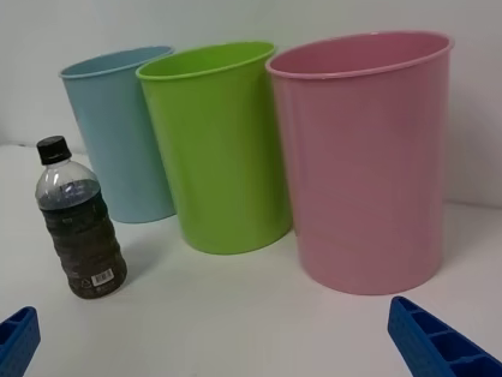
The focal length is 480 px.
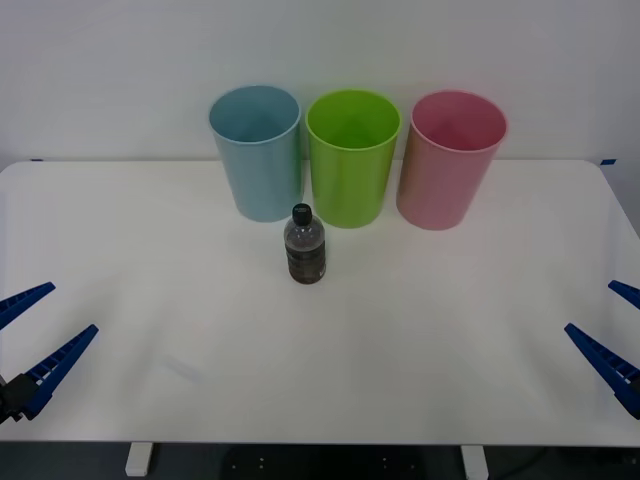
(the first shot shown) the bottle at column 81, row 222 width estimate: 0.065 metres
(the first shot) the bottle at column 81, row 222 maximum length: 0.185 metres
